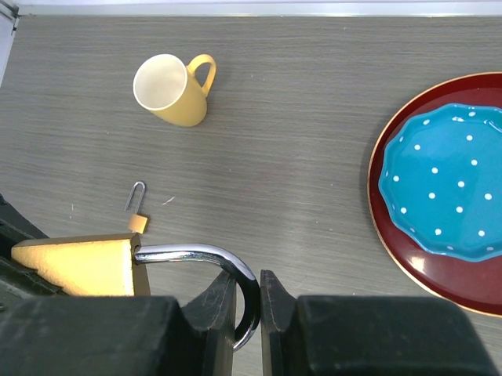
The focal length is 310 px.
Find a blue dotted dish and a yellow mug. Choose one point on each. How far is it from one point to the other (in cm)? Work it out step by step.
Blue dotted dish: at (440, 183), depth ≈ 37.6 cm
Yellow mug: at (166, 88), depth ≈ 43.2 cm
Offset in the image plane ≈ 37.8 cm
Depth offset = 43.2 − 37.6 = 5.6 cm
Total distance = √(offset in the image plane² + depth offset²) = √(37.8² + 5.6²) = 38.2 cm
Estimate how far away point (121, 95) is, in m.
0.506
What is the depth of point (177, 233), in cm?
48.8
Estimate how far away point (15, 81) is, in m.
0.557
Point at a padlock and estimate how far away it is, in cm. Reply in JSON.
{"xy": [88, 265], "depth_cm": 12.3}
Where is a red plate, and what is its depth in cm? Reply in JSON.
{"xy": [471, 285], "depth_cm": 36.1}
